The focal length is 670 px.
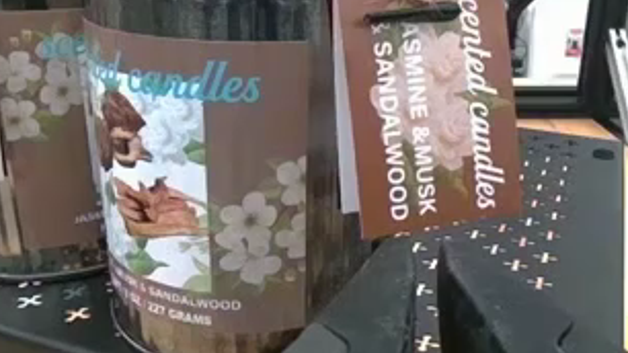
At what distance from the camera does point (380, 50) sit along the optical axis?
12.8cm

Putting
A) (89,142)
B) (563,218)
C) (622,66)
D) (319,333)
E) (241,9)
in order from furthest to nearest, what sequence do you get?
1. (622,66)
2. (563,218)
3. (89,142)
4. (241,9)
5. (319,333)

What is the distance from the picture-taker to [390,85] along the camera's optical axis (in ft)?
0.426

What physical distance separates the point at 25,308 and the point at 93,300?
1.7cm

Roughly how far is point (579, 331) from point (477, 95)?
0.230 ft

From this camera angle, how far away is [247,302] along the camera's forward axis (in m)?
0.149

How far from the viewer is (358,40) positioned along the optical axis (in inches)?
5.01

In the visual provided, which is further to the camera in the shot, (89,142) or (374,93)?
(89,142)

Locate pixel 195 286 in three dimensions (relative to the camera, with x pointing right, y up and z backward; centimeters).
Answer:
(-2.6, -2.4, -15.0)

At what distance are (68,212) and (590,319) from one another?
0.151 metres

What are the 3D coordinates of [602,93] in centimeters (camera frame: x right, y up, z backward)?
(35.9, 10.3, -79.6)

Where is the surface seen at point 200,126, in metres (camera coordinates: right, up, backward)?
(-0.022, 0.010, -0.135)

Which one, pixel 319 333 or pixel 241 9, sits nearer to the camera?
pixel 319 333

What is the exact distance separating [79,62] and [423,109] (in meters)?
0.103

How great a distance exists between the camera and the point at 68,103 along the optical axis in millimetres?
189

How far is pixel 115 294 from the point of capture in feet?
0.567

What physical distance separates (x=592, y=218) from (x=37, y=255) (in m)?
0.184

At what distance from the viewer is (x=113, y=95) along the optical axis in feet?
0.474

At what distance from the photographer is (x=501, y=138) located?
5.31 inches

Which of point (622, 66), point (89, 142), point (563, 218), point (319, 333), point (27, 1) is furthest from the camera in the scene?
point (622, 66)

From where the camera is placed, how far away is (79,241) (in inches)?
8.01

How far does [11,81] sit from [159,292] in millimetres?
72

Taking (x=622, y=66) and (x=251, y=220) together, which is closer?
(x=251, y=220)
